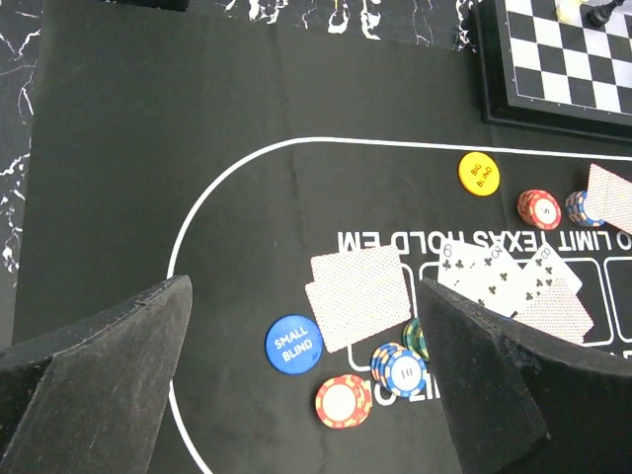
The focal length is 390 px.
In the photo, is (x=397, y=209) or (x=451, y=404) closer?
(x=451, y=404)

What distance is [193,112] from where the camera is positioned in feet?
1.154

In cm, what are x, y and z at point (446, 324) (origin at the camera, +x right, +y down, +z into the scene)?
(4.1, 2.5, 11.5)

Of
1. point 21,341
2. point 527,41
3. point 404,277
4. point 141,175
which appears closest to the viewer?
point 21,341

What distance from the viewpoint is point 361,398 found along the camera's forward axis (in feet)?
1.067

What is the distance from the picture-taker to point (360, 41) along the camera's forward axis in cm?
41.4

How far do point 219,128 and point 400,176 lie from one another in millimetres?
182

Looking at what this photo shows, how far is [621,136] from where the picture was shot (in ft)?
1.561

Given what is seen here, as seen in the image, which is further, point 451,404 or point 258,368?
point 258,368

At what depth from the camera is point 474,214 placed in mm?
405

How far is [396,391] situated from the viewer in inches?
13.06

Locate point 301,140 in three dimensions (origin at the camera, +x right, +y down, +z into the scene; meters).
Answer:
(-0.007, -0.096, 0.373)

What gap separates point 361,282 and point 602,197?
308mm

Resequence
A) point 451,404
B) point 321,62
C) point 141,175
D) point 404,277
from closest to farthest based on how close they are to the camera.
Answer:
point 451,404, point 141,175, point 404,277, point 321,62

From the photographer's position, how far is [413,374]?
33.8 centimetres

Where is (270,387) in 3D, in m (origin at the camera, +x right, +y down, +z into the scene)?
(-0.032, 0.122, 0.319)

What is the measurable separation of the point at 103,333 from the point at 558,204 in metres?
0.486

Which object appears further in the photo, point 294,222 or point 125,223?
point 294,222

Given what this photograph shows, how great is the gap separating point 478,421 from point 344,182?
0.971ft

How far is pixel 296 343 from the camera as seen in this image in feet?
1.076

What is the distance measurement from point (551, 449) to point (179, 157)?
0.332 m

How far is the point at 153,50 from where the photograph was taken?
35.4 centimetres

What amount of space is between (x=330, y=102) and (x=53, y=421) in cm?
37.0
